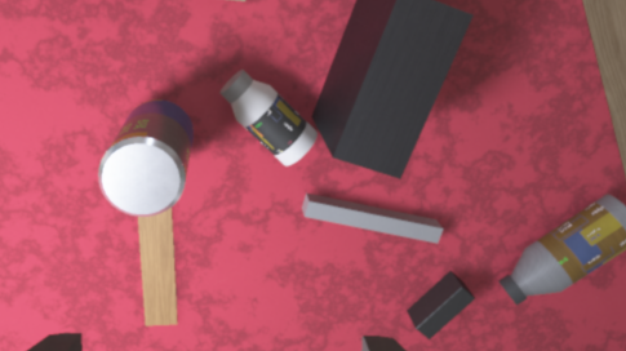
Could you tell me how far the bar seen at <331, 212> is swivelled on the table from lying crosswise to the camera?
Roughly 16 deg.
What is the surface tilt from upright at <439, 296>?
Roughly 1 deg.
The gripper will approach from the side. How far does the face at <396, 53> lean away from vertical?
Roughly 90 deg.
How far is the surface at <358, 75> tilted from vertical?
Roughly 0 deg.
